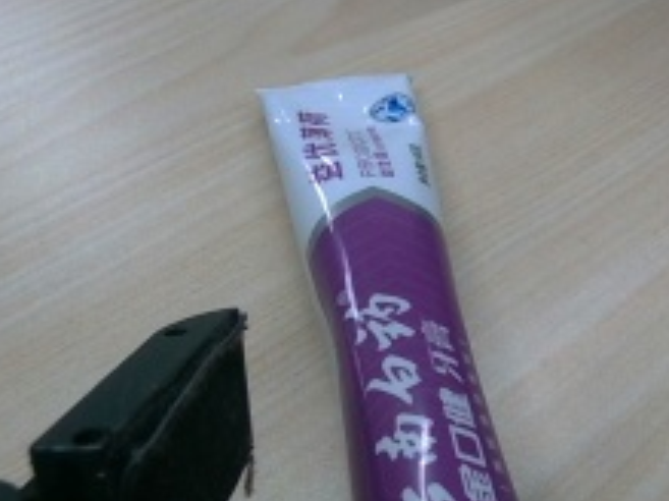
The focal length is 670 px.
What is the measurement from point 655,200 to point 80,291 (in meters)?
0.148

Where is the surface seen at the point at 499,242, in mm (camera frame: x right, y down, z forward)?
(42, -2, 166)

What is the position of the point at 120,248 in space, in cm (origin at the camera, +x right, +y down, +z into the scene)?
(-5.3, 0.0, 18.0)

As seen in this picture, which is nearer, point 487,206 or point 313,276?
point 313,276

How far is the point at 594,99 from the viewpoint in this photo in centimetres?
19.6

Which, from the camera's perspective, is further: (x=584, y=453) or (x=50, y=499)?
(x=584, y=453)

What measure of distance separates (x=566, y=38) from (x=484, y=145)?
2.35 inches

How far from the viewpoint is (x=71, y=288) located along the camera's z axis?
0.569ft

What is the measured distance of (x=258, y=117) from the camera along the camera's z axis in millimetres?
207

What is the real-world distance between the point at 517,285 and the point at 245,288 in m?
0.066

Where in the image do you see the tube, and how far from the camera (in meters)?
[407, 343], 0.121 meters

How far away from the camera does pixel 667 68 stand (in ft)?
0.661

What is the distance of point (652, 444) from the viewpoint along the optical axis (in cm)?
12.7

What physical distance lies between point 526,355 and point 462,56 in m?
0.112

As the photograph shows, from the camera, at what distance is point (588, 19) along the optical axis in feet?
0.727

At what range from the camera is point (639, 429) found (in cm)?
13.0

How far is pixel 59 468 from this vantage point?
2.59 inches

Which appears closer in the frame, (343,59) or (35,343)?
(35,343)
